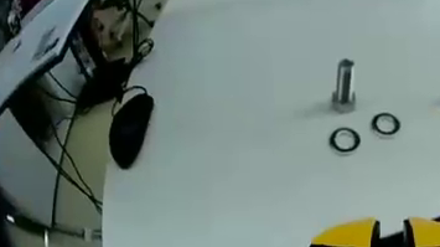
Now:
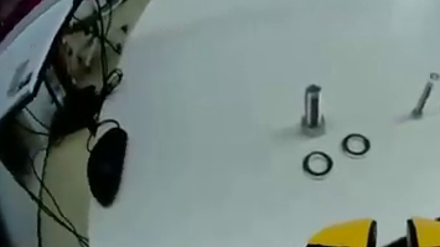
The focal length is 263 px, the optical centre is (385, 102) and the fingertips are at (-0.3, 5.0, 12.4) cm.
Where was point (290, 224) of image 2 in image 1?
[311, 199]
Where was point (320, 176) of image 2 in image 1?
[346, 153]
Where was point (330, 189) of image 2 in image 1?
[356, 166]
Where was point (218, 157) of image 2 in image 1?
[243, 128]
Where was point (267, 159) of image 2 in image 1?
[292, 134]
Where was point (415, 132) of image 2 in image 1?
out of view
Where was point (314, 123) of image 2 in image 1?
[344, 99]
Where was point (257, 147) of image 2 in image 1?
[284, 120]
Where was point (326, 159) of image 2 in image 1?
[354, 135]
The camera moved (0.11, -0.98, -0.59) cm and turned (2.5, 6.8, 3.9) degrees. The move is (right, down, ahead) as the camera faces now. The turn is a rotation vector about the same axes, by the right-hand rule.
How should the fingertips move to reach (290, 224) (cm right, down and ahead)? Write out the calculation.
Match in image 1: (311, 199)
Lens distortion: too large to triangulate
Depth ≈ 24.0 cm
Right of the camera ≈ -9.9 cm
Down from the camera ≈ 12.6 cm
Offset = (right, down, depth) - fingertips = (-9.9, 12.6, 24.0) - (-0.3, 5.0, 12.4) = (-9.6, 7.6, 11.6) cm
Is that point where the fingertips would close? no
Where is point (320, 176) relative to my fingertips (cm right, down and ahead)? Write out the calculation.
Match in image 1: (346, 153)
Lens distortion: small
Corrected for the turn = (346, 153) rotated by (-2.5, -6.8, -3.9) degrees = (317, 170)
Shift in y = 170 - 176 = -6 px, too small to triangulate
Depth ≈ 28.7 cm
Right of the camera ≈ -7.5 cm
Down from the camera ≈ 8.5 cm
Offset = (right, down, depth) - fingertips = (-7.5, 8.5, 28.7) - (-0.3, 5.0, 12.4) = (-7.2, 3.5, 16.3) cm
Is that point where the fingertips would close? no
